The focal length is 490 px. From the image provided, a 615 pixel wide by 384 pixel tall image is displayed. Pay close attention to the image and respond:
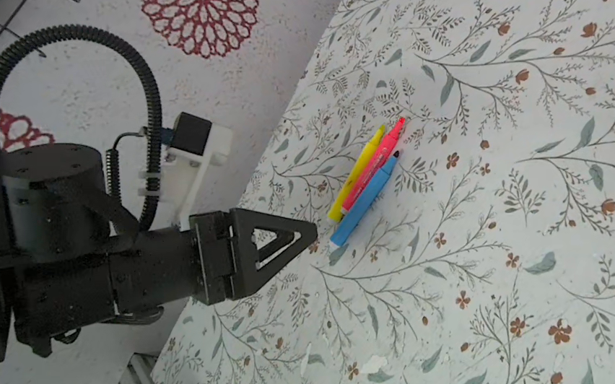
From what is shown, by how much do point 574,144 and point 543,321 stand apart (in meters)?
0.138

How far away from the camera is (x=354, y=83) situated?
67.6 cm

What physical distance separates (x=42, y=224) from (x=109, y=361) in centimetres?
53.3

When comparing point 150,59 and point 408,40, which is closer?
point 408,40

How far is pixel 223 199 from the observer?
0.876 meters

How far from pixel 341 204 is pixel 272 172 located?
209mm

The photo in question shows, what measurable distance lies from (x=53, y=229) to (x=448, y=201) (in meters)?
0.301

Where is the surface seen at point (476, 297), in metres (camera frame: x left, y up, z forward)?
(-0.142, -0.083, 0.389)

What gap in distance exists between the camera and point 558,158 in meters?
0.368

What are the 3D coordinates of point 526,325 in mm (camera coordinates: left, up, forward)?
(-164, -95, 342)

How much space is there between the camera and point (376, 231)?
1.709 ft

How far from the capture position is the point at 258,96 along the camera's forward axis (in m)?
0.867

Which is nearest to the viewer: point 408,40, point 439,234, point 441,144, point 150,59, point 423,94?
point 439,234

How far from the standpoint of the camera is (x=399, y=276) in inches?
18.50

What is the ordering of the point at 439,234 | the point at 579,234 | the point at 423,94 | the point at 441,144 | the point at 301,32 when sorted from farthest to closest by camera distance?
the point at 301,32, the point at 423,94, the point at 441,144, the point at 439,234, the point at 579,234

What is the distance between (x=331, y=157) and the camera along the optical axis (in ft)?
2.120

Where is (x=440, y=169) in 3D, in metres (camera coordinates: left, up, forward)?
(-0.136, 0.021, 0.477)

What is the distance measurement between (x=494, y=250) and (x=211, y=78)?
572 millimetres

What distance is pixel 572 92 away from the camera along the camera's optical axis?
1.241 ft

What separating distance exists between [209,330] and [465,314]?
410 millimetres

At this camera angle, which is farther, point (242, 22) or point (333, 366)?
point (242, 22)

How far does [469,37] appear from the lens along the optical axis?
51.8cm
